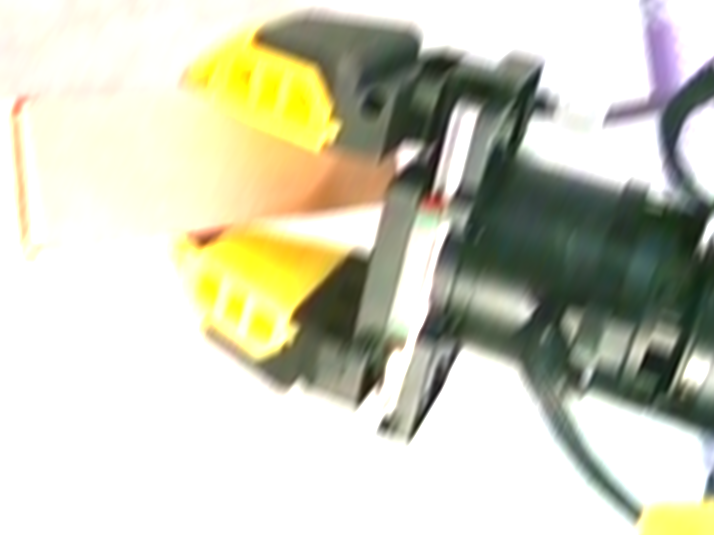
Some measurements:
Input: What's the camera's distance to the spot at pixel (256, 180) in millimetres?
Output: 317 mm
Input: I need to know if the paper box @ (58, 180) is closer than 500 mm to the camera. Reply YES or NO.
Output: YES
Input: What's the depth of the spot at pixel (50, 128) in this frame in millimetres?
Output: 262 mm
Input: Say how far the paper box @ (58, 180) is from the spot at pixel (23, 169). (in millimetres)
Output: 10 mm
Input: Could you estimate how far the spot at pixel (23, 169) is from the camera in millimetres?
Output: 259 mm
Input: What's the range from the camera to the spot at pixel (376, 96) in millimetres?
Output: 280 mm
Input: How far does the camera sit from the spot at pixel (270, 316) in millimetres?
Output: 321 mm
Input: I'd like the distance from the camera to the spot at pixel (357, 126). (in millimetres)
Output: 282 mm
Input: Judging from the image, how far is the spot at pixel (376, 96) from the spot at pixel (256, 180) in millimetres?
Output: 54 mm
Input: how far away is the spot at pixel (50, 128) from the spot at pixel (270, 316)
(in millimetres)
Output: 92 mm
